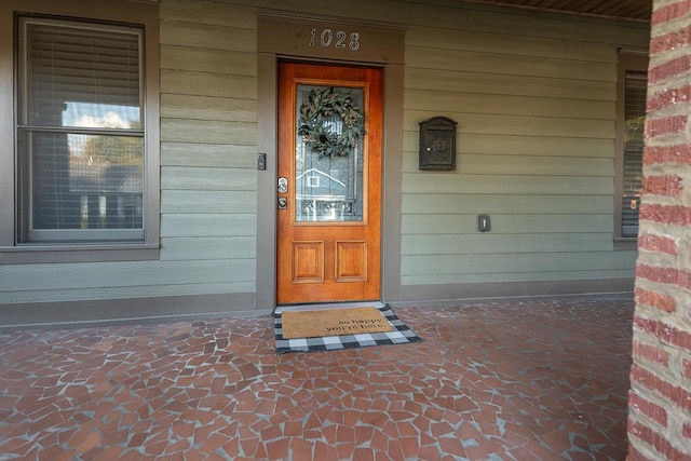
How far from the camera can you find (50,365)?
215 centimetres

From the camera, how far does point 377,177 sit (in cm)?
329

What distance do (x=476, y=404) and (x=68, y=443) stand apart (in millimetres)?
1721

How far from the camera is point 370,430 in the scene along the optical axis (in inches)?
62.7

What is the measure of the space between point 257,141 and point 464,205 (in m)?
1.86

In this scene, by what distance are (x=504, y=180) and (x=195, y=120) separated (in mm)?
2656

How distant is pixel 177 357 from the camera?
226 centimetres

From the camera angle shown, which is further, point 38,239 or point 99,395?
point 38,239

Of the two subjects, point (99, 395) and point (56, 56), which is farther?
point (56, 56)

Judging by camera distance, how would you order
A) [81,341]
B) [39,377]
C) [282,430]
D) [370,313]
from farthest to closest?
[370,313]
[81,341]
[39,377]
[282,430]

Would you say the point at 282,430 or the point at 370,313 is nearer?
the point at 282,430

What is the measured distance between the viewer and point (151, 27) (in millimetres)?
2777

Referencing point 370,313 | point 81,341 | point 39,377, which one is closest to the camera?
point 39,377

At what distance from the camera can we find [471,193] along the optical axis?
3.39 m

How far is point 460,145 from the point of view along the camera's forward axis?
3342 mm

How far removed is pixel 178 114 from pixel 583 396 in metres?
3.10

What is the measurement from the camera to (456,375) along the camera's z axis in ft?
6.77

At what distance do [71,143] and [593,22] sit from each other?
4.51 metres

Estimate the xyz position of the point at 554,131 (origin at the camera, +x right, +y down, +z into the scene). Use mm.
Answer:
(1917, -912, 3496)

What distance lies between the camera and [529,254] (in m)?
3.53

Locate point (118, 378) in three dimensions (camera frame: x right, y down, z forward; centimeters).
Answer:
(-119, 78, 200)

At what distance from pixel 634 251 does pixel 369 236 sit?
103 inches

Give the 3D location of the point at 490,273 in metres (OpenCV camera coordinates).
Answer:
(1.33, 0.39, 3.48)
